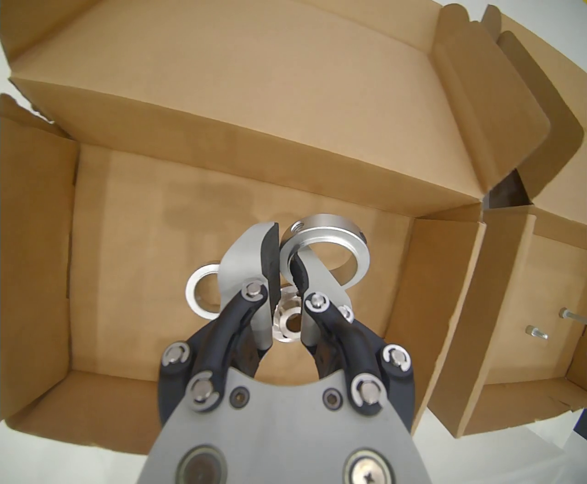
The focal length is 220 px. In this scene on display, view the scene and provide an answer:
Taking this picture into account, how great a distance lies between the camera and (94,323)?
181 millimetres

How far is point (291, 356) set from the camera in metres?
0.216

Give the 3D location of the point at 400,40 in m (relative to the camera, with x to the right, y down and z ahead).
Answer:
(0.126, -0.226, 0.225)

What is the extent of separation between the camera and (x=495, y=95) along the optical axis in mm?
153

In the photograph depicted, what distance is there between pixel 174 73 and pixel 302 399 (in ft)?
0.567

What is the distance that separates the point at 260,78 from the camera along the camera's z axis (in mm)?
139

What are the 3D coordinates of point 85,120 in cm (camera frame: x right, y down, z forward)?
(-12.7, -7.8, 12.8)

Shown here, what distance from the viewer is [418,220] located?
0.206 metres

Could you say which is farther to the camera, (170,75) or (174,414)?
(170,75)

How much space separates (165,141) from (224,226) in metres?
0.074

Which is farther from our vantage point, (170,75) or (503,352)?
(503,352)

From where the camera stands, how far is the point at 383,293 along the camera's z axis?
220 mm

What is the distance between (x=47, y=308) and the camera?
0.154 m

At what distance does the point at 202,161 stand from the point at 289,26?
13.6 centimetres

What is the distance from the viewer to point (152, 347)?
19.3 cm

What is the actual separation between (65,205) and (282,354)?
0.222 metres

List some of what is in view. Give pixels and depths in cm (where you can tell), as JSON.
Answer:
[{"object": "smaller ring", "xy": [197, 290]}, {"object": "big metal ring", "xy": [330, 237]}, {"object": "hub", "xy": [285, 323], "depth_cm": 18.5}]

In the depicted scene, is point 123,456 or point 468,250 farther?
point 123,456
